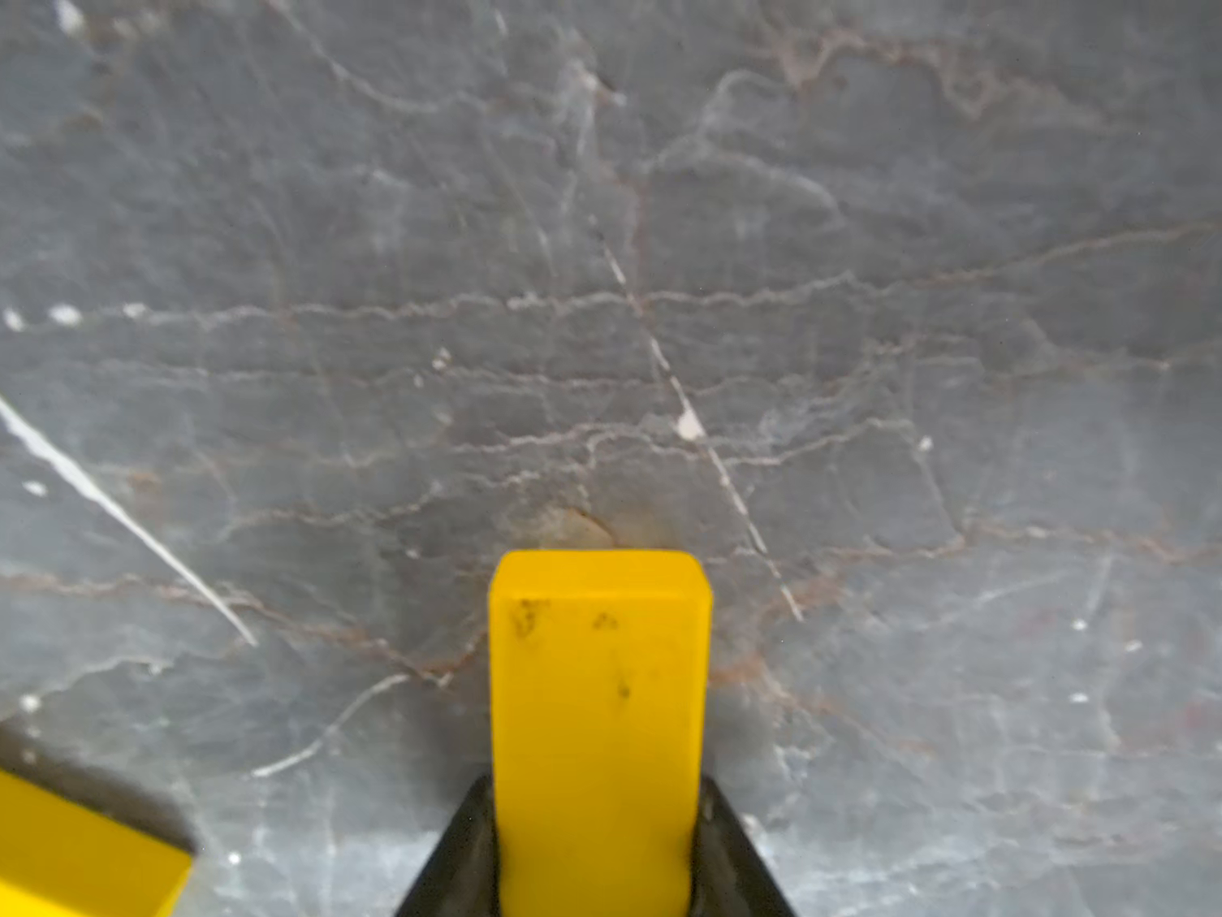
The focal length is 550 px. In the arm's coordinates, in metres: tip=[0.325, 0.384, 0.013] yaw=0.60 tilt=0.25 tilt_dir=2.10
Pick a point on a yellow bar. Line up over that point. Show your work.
Yellow bar: pixel (599, 620)
Going straight down, the gripper lands at: (612, 799)
Error right in the image ≈ -0.002 m
Error up in the image ≈ 0.040 m
Image right, in the arm's axes = (cos(yaw), sin(yaw)) = (cos(0.60), sin(0.60)) = (0.825, 0.565)
Image up, in the arm's axes = (-sin(yaw), cos(yaw)) = (-0.565, 0.825)
Move = error right * image right + error up * image up = -0.002 * (0.825, 0.565) + 0.040 * (-0.565, 0.825) = (-0.024, 0.032) m
Goal = tip + move = (0.325, 0.384) + (-0.024, 0.032) = (0.301, 0.416) m
Distance to move = sqrt((-0.024)^2 + 0.032^2) = 0.040 m
Already lined up (within 0.02 m)? 0.040 >= 0.02, so no
